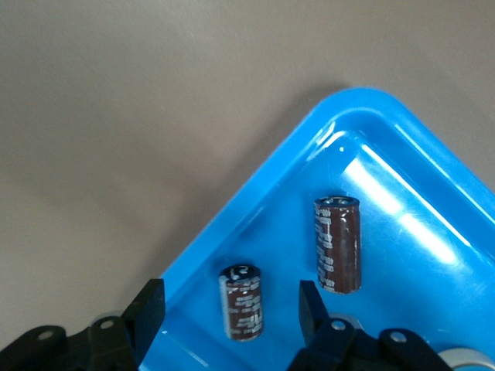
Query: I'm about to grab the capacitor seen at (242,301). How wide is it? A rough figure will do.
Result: My estimate is 3 cm.
